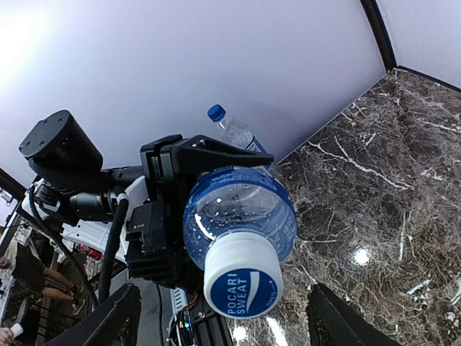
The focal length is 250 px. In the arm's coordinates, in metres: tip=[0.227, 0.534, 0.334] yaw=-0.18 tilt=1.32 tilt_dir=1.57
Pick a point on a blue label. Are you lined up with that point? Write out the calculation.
Blue label: pixel (242, 292)
Going straight down, the gripper lands at: (224, 298)
Offset right in the picture: about 0.014 m
Offset up in the picture: about -0.002 m
Picture right, in the arm's axes = (cos(yaw), sin(yaw)) = (cos(-0.18), sin(-0.18)) = (0.984, -0.179)
Picture up, in the arm's axes = (-sin(yaw), cos(yaw)) = (0.179, 0.984)
Move = offset right * picture right + offset up * picture up = 0.014 * (0.984, -0.179) + (-0.002) * (0.179, 0.984) = (0.013, -0.004) m
Goal = tip + move = (0.227, 0.534) + (0.013, -0.004) = (0.240, 0.530) m
Length of the move = sqrt(0.013^2 + (-0.004)^2) = 0.014 m
Lined up (within 0.02 m)? 0.014 < 0.02, so yes
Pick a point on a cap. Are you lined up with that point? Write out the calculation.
Cap: pixel (217, 113)
Going straight down, the gripper lands at: (224, 298)
Offset right in the picture: about -0.081 m
Offset up in the picture: about 0.362 m
Picture right, in the arm's axes = (cos(yaw), sin(yaw)) = (cos(-0.18), sin(-0.18)) = (0.984, -0.179)
Picture up, in the arm's axes = (-sin(yaw), cos(yaw)) = (0.179, 0.984)
Move = offset right * picture right + offset up * picture up = -0.081 * (0.984, -0.179) + 0.362 * (0.179, 0.984) = (-0.015, 0.371) m
Goal = tip + move = (0.227, 0.534) + (-0.015, 0.371) = (0.212, 0.905) m
Length of the move = sqrt((-0.015)^2 + 0.371^2) = 0.371 m
Lined up (within 0.02 m)? 0.371 >= 0.02, so no
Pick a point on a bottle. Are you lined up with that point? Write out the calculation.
Bottle: pixel (239, 237)
Going straight down, the gripper lands at: (224, 298)
Offset right in the picture: about 0.016 m
Offset up in the picture: about 0.019 m
Picture right, in the arm's axes = (cos(yaw), sin(yaw)) = (cos(-0.18), sin(-0.18)) = (0.984, -0.179)
Picture up, in the arm's axes = (-sin(yaw), cos(yaw)) = (0.179, 0.984)
Move = offset right * picture right + offset up * picture up = 0.016 * (0.984, -0.179) + 0.019 * (0.179, 0.984) = (0.019, 0.016) m
Goal = tip + move = (0.227, 0.534) + (0.019, 0.016) = (0.246, 0.550) m
Length of the move = sqrt(0.019^2 + 0.016^2) = 0.025 m
Lined up (within 0.02 m)? 0.025 >= 0.02, so no
